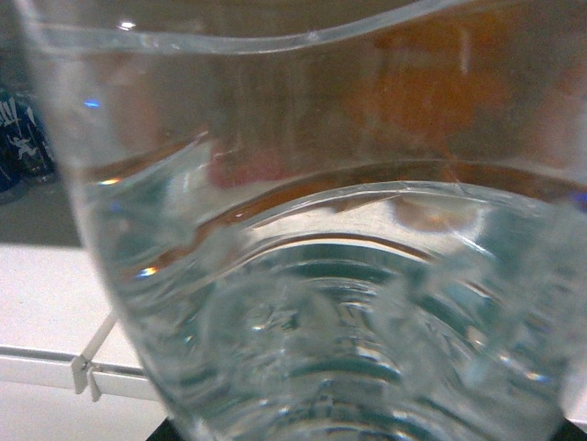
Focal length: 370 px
Of pixel x=89, y=385 and pixel x=564, y=422, which has the smaller depth?
pixel x=564, y=422
Give me the range from the camera to pixel x=135, y=371. In inches, please. Just the number.
12.8
At what distance from the camera does pixel x=46, y=170 appear? In inches, please. Just the number.
22.9
